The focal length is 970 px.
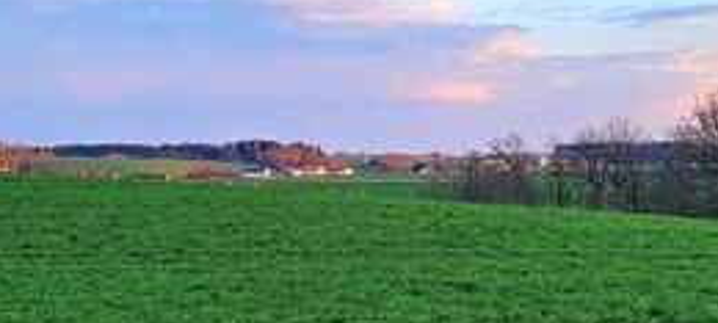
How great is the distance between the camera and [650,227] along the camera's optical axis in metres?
31.8

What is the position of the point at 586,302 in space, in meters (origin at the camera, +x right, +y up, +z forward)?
(3.65, -2.25, 15.36)

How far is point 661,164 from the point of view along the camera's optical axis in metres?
70.3

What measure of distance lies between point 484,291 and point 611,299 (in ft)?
7.96

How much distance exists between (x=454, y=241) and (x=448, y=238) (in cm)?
71

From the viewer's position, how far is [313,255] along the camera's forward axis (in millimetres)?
23759

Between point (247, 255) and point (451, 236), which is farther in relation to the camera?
point (451, 236)

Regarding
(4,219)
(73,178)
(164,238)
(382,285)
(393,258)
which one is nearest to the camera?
(382,285)

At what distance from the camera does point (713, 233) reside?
2972 centimetres

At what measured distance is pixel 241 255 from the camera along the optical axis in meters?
23.8

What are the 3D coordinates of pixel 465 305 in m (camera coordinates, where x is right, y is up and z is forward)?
(1.72, -2.30, 15.49)

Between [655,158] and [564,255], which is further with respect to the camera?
[655,158]

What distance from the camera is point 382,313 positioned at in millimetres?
14524

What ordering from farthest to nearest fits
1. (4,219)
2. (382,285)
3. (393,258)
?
(4,219) > (393,258) > (382,285)

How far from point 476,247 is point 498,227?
5.77m

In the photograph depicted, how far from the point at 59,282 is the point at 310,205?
70.3 feet

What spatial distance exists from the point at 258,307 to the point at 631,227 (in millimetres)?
19222

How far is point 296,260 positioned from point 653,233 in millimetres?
12425

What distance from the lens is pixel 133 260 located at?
75.6 ft

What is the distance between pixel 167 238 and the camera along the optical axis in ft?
90.9

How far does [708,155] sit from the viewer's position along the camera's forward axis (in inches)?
2399

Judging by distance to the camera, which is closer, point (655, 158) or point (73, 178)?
point (73, 178)

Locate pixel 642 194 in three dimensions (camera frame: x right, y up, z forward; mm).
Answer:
(21943, -2587, 74121)
